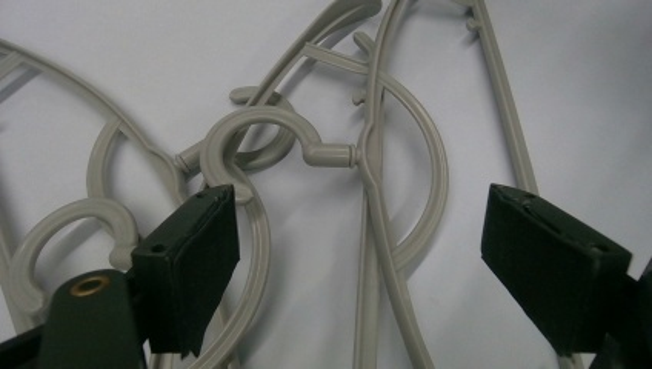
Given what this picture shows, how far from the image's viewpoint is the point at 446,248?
0.608ft

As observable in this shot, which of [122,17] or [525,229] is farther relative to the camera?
[122,17]

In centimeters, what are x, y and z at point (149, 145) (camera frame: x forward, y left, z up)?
(21.4, 11.4, 2.5)

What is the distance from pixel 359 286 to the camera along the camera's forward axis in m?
0.18

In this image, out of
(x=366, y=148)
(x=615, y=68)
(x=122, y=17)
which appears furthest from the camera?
(x=122, y=17)

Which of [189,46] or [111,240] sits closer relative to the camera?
[111,240]

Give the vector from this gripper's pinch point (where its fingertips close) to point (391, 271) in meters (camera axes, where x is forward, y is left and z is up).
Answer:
(0.060, -0.024, -0.038)

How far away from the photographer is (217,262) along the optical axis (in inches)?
3.30

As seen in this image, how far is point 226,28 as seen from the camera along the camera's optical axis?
264 mm

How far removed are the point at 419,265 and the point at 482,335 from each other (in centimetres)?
4.5

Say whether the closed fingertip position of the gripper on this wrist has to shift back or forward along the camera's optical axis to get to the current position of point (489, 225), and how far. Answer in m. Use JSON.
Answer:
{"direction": "back", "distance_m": 0.020}

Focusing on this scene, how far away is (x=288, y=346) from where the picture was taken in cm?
16.8

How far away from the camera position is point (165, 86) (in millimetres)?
241

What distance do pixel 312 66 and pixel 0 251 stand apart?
224 millimetres

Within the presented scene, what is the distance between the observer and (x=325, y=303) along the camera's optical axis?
176 millimetres

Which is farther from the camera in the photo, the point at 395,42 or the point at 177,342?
the point at 395,42

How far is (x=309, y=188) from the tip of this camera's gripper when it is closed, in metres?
0.09

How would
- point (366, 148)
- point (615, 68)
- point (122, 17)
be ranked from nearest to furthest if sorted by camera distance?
1. point (366, 148)
2. point (615, 68)
3. point (122, 17)

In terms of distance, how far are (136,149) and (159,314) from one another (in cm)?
18.4

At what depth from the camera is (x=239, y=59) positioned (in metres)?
0.25

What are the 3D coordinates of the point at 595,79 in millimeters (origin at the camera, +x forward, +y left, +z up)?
(228, -185, 73)

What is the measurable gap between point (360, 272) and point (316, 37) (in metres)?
0.17

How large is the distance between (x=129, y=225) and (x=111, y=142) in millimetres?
68

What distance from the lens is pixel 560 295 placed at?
0.232ft

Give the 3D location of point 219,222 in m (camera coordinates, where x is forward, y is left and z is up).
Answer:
(0.086, 0.028, -0.010)

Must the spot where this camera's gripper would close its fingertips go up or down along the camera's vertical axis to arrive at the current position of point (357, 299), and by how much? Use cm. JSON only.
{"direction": "down", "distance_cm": 5.3}

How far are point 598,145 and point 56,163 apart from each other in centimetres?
34.9
